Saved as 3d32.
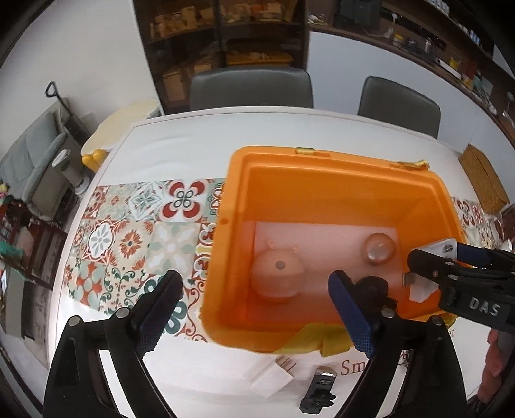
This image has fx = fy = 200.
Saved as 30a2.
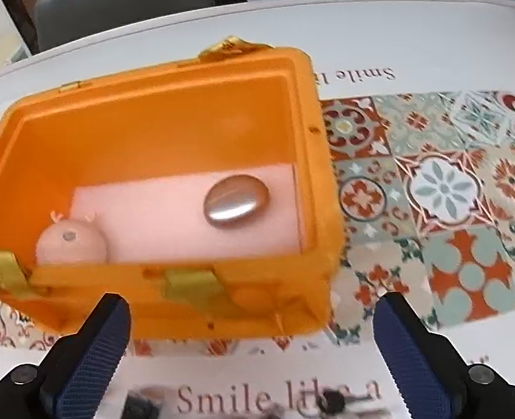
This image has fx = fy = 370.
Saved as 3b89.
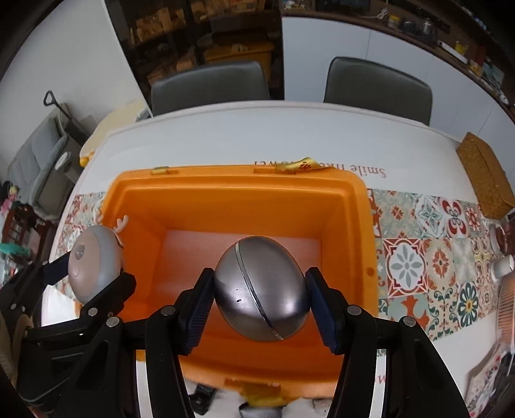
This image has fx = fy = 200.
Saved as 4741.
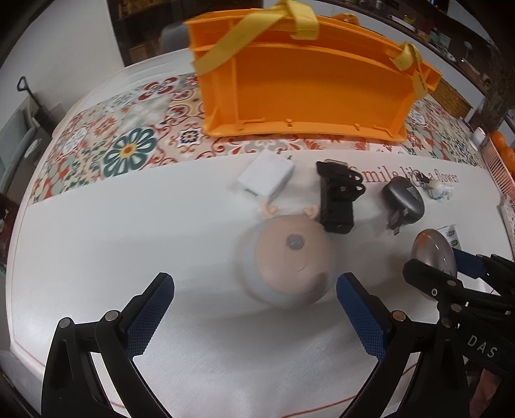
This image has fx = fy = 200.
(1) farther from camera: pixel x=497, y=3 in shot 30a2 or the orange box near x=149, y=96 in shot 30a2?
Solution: pixel x=497, y=3 in shot 30a2
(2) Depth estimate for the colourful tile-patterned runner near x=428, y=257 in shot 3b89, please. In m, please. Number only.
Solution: 0.262
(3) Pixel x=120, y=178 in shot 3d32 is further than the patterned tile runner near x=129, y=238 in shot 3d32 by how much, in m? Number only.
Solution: 0.085
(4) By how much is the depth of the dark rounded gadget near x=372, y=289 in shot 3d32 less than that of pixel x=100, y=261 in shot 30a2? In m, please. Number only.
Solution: 0.112
